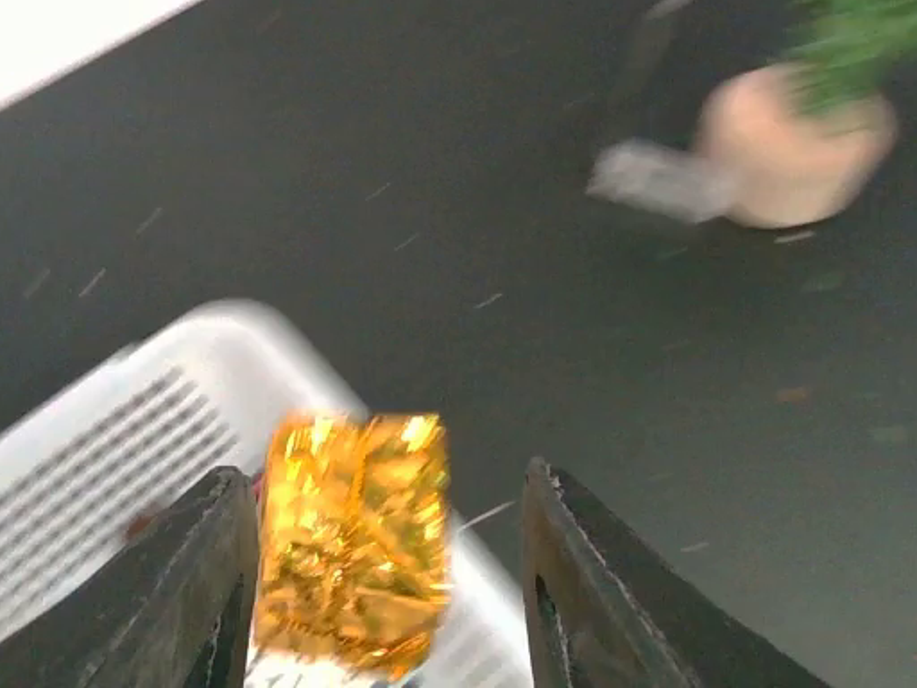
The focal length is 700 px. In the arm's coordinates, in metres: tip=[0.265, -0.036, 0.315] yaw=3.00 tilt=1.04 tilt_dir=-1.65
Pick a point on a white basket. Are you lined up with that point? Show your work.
White basket: pixel (6, 534)
Where the gripper would land if lowered vertically: (454, 661)
Offset right in the image ≈ -0.206 m
Offset up in the image ≈ 0.047 m
Image right, in the arm's axes = (cos(yaw), sin(yaw)) = (cos(3.00), sin(3.00)) = (-0.990, 0.141)
Image up, in the arm's axes = (-sin(yaw), cos(yaw)) = (-0.141, -0.990)
Move = offset right × image right + offset up × image up = -0.206 × (-0.990, 0.141) + 0.047 × (-0.141, -0.990) = (0.197, -0.076) m
Target = tip + move = (0.265, -0.036) + (0.197, -0.076) = (0.462, -0.112) m
Distance to move = √(0.197² + (-0.076)²) = 0.211 m
Lined up (within 0.02 m)? 0.211 ≥ 0.02, so no
